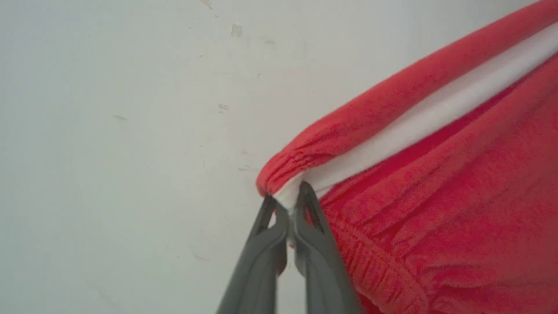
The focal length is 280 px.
Estimate how far from the lens the point at (211, 47) is.
A: 24 cm B: 38 cm
B: 38 cm
Verify: the point at (216, 252) has smaller depth from the camera than the point at (94, 81).
A: Yes B: No
B: No
What depth would a depth sensor at the camera report for the point at (127, 75)?
A: 18 cm B: 35 cm C: 10 cm
B: 35 cm
The point at (89, 176) is less than 20 cm from camera, true?
A: Yes B: No
B: No
closer one? the point at (113, 283) / the point at (113, 70)
A: the point at (113, 70) B: the point at (113, 283)
A: the point at (113, 70)
